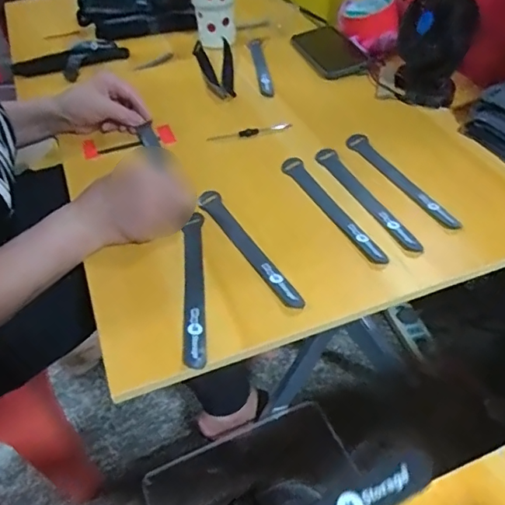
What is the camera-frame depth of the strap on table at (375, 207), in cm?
60.8
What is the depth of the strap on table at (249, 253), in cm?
54.6
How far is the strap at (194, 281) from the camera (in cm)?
51.2
